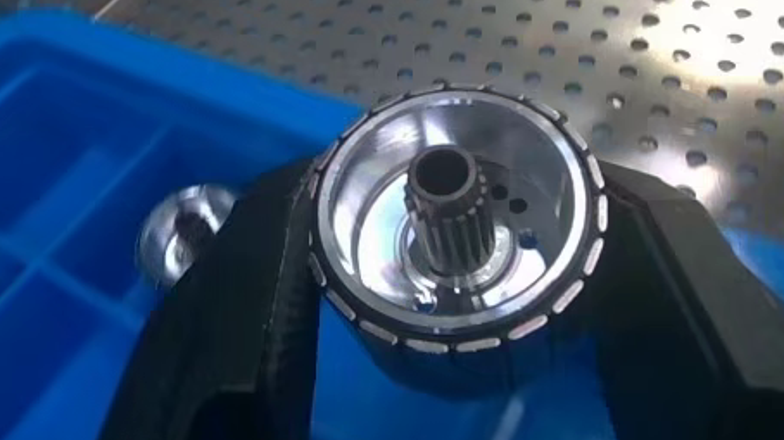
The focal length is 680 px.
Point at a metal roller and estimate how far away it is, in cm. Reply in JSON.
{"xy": [461, 202], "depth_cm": 7.7}
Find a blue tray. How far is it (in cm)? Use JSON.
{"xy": [35, 161], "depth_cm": 20.9}
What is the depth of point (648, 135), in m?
0.221
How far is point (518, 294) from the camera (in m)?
0.077
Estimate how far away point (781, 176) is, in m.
0.202
